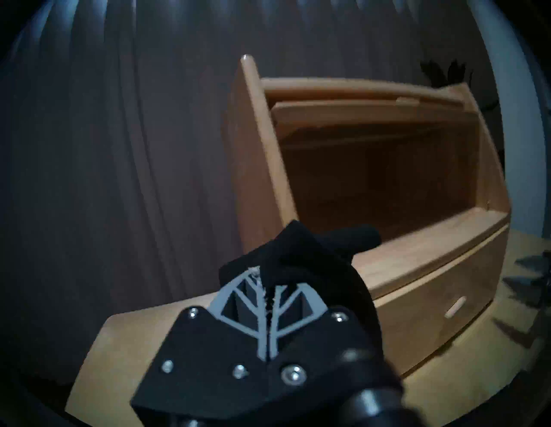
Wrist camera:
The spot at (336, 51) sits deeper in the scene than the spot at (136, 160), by 23.1 centimetres.
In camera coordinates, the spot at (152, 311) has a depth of 45.0 centimetres.
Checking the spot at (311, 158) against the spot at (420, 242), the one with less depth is the spot at (420, 242).
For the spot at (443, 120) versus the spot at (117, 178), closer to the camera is the spot at (443, 120).
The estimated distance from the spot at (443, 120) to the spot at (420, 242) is 17.1 centimetres.
